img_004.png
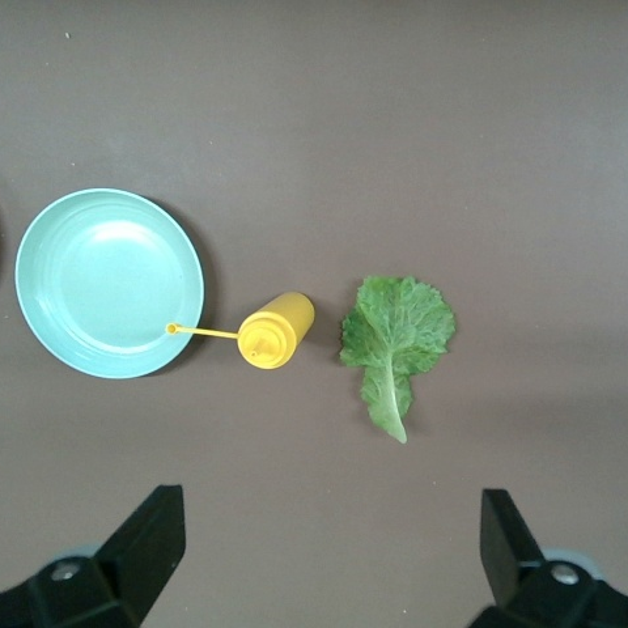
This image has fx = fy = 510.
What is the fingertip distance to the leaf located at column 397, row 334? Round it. Approximately 37 cm
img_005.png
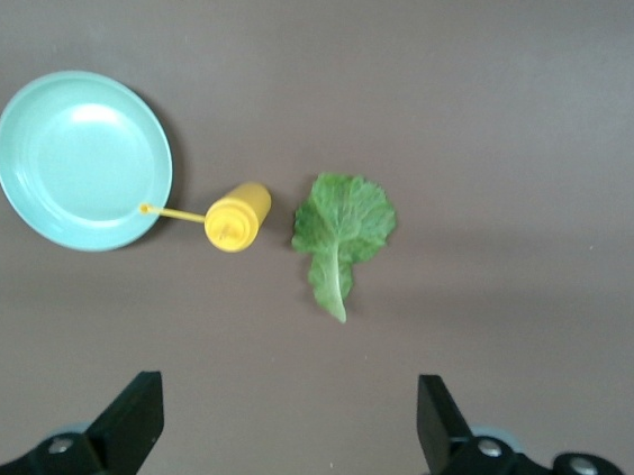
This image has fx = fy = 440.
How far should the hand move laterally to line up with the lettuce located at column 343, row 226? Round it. 4 cm to the right
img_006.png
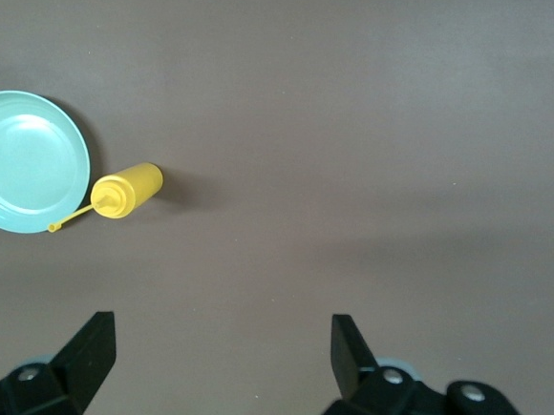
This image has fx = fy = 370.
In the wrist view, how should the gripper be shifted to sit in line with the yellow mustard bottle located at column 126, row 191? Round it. 12 cm to the left / 3 cm up
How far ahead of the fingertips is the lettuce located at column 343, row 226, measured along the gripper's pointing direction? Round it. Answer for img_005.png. Approximately 35 cm
